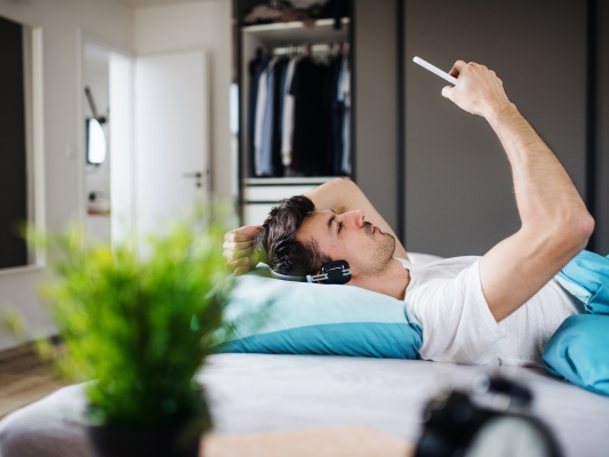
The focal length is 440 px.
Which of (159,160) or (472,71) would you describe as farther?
(159,160)

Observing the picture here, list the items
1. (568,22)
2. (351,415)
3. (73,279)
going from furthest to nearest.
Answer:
(568,22) > (351,415) > (73,279)

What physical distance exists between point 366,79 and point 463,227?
1.13m

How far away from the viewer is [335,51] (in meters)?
3.42

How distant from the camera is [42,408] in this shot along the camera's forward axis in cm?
61

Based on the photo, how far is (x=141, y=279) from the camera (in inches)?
13.9

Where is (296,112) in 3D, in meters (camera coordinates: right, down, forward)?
(-0.06, -0.88, 3.33)

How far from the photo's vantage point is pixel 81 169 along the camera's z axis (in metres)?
3.32

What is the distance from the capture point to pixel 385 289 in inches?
47.7

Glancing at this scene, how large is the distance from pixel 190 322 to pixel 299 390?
40cm

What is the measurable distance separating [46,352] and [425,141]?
261cm

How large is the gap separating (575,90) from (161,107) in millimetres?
3183

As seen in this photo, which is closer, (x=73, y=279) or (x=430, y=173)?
(x=73, y=279)

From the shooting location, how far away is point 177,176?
155 inches

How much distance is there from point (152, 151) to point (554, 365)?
380 centimetres

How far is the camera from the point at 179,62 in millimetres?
3884

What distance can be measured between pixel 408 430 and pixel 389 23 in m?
2.76

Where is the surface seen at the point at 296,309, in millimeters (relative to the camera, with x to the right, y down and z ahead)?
(-18, 180, 975)

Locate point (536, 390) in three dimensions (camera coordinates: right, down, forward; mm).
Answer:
(395, 275, 751)

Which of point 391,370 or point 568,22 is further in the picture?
point 568,22

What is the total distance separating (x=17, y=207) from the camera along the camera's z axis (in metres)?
2.84

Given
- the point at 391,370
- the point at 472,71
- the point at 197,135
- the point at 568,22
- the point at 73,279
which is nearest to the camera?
the point at 73,279

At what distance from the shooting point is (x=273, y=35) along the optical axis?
356 cm
